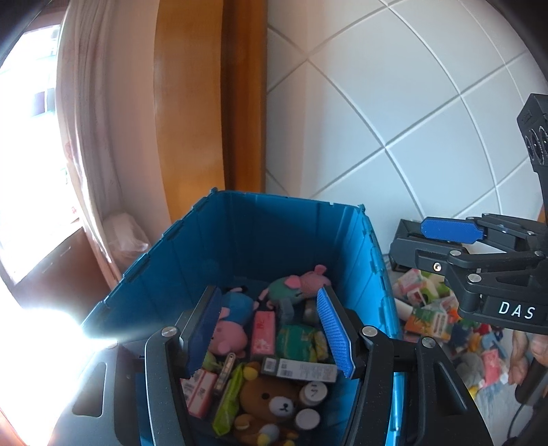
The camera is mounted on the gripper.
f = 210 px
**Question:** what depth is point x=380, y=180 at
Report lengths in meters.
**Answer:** 0.697m

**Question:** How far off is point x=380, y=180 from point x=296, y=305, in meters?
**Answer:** 0.537m

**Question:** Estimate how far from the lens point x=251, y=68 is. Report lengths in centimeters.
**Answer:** 51.7cm

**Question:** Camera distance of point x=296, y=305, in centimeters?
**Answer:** 57.5cm

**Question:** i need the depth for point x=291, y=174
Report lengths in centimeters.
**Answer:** 79.0cm

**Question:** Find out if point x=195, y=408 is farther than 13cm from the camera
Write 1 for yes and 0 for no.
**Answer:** 1

